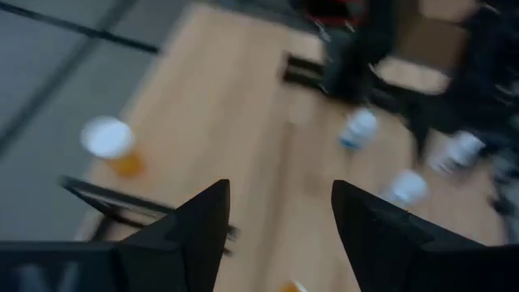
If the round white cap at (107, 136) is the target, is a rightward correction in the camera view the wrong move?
yes

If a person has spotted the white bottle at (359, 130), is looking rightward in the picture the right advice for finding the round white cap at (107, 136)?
no

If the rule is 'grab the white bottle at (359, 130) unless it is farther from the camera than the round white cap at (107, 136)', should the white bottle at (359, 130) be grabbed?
no

